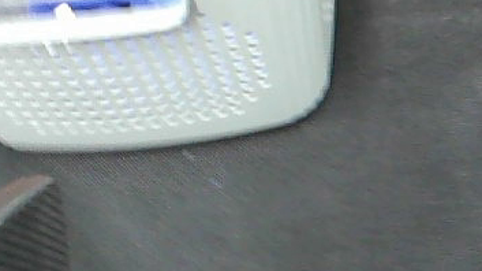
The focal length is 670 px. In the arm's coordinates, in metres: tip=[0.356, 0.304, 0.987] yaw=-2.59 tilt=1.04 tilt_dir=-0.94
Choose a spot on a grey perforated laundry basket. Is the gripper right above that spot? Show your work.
Grey perforated laundry basket: at (171, 62)
Going straight down, the gripper lands: below the picture
Gap right in the picture ≈ -0.102 m
Gap up in the picture ≈ 0.166 m
Picture right, in the arm's axes = (cos(yaw), sin(yaw)) = (cos(-2.59), sin(-2.59)) = (-0.852, -0.524)
Picture up, in the arm's axes = (-sin(yaw), cos(yaw)) = (0.524, -0.852)
Move = gap right × picture right + gap up × picture up = -0.102 × (-0.852, -0.524) + 0.166 × (0.524, -0.852) = (0.174, -0.088) m
Goal = tip + move = (0.356, 0.304) + (0.174, -0.088) = (0.530, 0.216) m
Length of the move = √(0.174² + (-0.088)²) = 0.195 m
Lined up (within 0.02 m)? 0.195 ≥ 0.02, so no
